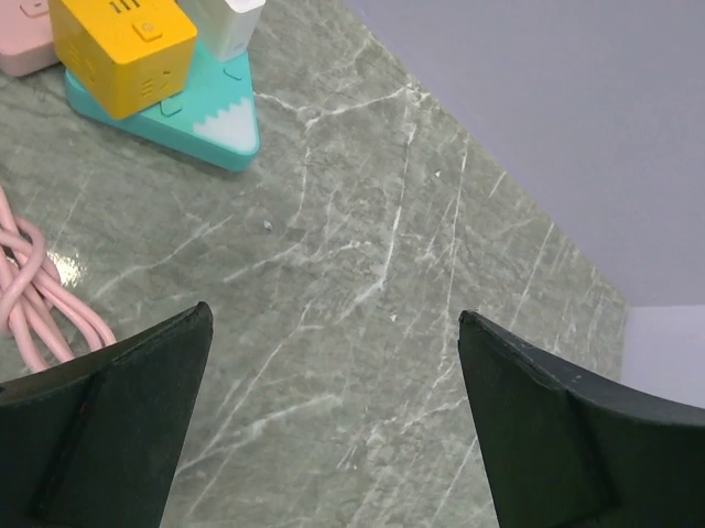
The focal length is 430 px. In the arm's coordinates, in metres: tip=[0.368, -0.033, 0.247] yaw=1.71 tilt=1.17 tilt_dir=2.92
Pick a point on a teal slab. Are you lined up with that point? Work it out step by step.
Teal slab: at (206, 121)
Spot straight below the gripper: (151, 326)
Error right in the picture ≈ 0.014 m
Error up in the picture ≈ 0.152 m
Picture right, in the arm's axes = (cos(yaw), sin(yaw)) = (cos(1.71), sin(1.71)) = (-0.139, 0.990)
Picture up, in the arm's axes = (-sin(yaw), cos(yaw)) = (-0.990, -0.139)
Move = error right × picture right + error up × picture up = 0.014 × (-0.139, 0.990) + 0.152 × (-0.990, -0.139) = (-0.152, -0.007) m
Goal = tip + move = (0.368, -0.033) + (-0.152, -0.007) = (0.216, -0.040) m
Distance to move = √((-0.152)² + (-0.007)²) = 0.152 m
Lined up (within 0.02 m)? 0.152 ≥ 0.02, so no
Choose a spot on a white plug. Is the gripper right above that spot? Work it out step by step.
White plug: at (226, 22)
Spot straight below the gripper: (151, 326)
Error right in the picture ≈ 0.011 m
Error up in the picture ≈ 0.213 m
Picture right, in the arm's axes = (cos(yaw), sin(yaw)) = (cos(1.71), sin(1.71)) = (-0.139, 0.990)
Picture up, in the arm's axes = (-sin(yaw), cos(yaw)) = (-0.990, -0.139)
Move = error right × picture right + error up × picture up = 0.011 × (-0.139, 0.990) + 0.213 × (-0.990, -0.139) = (-0.212, -0.019) m
Goal = tip + move = (0.368, -0.033) + (-0.212, -0.019) = (0.156, -0.052) m
Distance to move = √((-0.212)² + (-0.019)²) = 0.213 m
Lined up (within 0.02 m)? 0.213 ≥ 0.02, so no
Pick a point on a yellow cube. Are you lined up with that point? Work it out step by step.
Yellow cube: at (128, 48)
Spot straight below the gripper: (151, 326)
Error right in the picture ≈ -0.051 m
Error up in the picture ≈ 0.154 m
Picture right, in the arm's axes = (cos(yaw), sin(yaw)) = (cos(1.71), sin(1.71)) = (-0.139, 0.990)
Picture up, in the arm's axes = (-sin(yaw), cos(yaw)) = (-0.990, -0.139)
Move = error right × picture right + error up × picture up = -0.051 × (-0.139, 0.990) + 0.154 × (-0.990, -0.139) = (-0.145, -0.072) m
Goal = tip + move = (0.368, -0.033) + (-0.145, -0.072) = (0.223, -0.105) m
Distance to move = √((-0.145)² + (-0.072)²) = 0.162 m
Lined up (within 0.02 m)? 0.162 ≥ 0.02, so no
